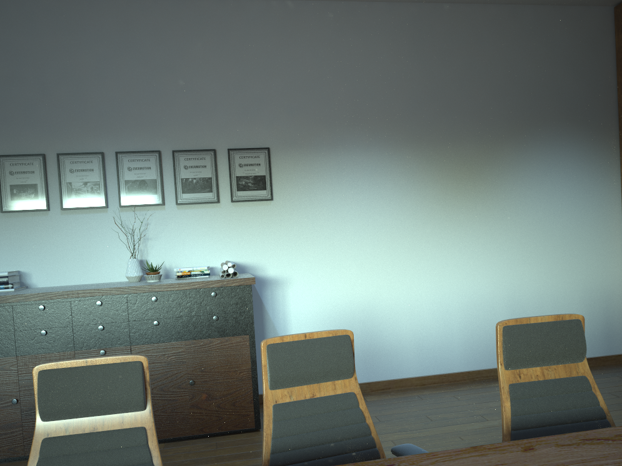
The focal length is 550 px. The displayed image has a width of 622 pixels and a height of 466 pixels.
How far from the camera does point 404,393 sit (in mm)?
5156

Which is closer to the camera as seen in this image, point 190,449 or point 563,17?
point 190,449

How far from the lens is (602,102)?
228 inches

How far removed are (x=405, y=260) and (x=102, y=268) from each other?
279 centimetres

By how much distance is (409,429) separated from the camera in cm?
418

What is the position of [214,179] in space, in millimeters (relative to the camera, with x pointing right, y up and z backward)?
(-873, 480, -5019)

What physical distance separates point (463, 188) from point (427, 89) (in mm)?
1022

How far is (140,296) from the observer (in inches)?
165

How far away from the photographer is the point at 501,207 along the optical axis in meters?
5.55

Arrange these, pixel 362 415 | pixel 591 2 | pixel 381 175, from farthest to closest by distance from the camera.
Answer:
pixel 591 2 → pixel 381 175 → pixel 362 415

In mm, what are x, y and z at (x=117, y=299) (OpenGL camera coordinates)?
(-1461, -502, -4160)

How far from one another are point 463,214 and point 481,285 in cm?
73

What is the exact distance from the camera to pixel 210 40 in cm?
507

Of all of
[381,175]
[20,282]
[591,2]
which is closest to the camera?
[20,282]

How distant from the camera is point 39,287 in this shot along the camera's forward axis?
4748 millimetres

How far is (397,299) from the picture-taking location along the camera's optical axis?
17.5 ft

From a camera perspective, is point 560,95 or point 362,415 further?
point 560,95

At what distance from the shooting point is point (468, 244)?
5480 mm

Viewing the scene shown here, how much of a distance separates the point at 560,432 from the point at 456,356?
331cm

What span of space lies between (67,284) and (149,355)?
3.83 feet

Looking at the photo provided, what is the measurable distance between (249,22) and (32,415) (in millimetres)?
3756

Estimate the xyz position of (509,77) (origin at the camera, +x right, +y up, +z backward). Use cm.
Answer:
(198, 155, -560)

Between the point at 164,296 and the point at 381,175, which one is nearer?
the point at 164,296
